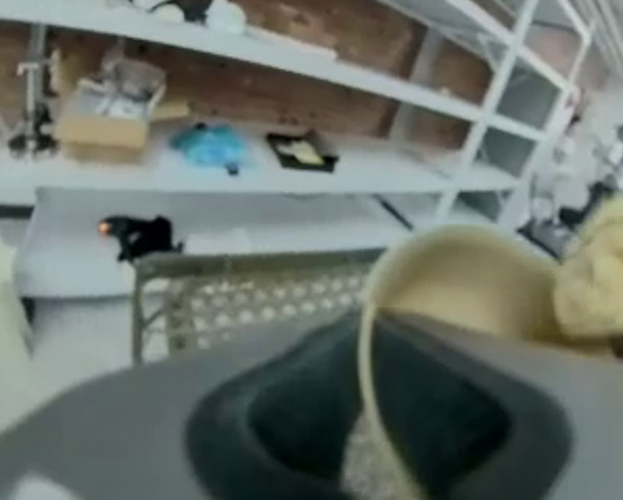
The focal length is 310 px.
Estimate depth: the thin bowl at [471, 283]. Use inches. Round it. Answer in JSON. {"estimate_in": 6}
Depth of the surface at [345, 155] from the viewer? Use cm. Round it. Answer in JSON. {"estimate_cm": 134}
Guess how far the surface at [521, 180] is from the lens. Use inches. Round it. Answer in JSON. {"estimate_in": 74}
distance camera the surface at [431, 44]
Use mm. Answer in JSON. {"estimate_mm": 1414}
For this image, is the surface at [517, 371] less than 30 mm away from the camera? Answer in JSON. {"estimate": false}
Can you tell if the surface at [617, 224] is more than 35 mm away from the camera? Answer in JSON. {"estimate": true}
